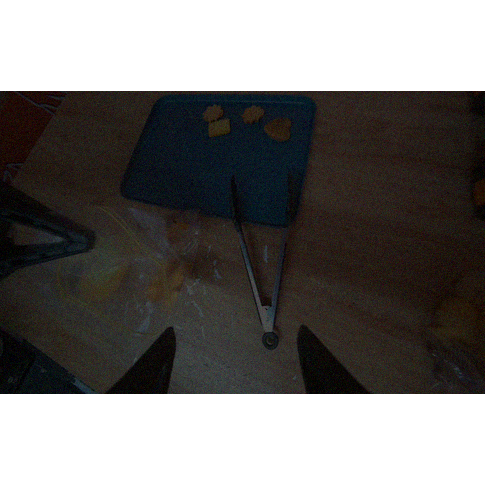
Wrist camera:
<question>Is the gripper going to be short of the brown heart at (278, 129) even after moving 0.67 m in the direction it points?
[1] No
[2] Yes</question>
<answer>[1] No</answer>
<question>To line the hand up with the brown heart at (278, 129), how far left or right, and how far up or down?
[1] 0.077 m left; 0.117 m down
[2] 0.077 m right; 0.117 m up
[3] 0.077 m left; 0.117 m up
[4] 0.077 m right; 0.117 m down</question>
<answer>[2] 0.077 m right; 0.117 m up</answer>
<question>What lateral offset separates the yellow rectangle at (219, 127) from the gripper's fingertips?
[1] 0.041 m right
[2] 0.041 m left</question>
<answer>[2] 0.041 m left</answer>
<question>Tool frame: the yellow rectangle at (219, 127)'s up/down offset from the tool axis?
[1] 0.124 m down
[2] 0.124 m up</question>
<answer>[2] 0.124 m up</answer>
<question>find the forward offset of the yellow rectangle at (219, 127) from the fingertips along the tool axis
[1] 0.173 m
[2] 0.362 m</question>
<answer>[2] 0.362 m</answer>
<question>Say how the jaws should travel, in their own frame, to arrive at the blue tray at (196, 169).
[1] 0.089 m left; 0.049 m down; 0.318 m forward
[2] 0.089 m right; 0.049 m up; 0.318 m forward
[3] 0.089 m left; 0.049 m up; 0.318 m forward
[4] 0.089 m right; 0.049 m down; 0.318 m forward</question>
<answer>[3] 0.089 m left; 0.049 m up; 0.318 m forward</answer>
